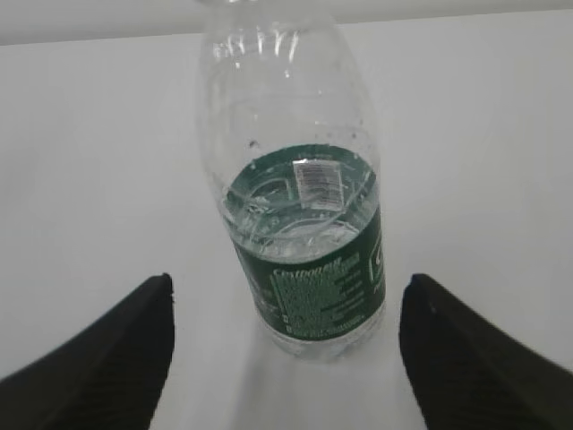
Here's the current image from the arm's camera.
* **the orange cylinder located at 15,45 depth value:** Not in this picture.
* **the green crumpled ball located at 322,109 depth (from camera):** Green crumpled ball not visible.
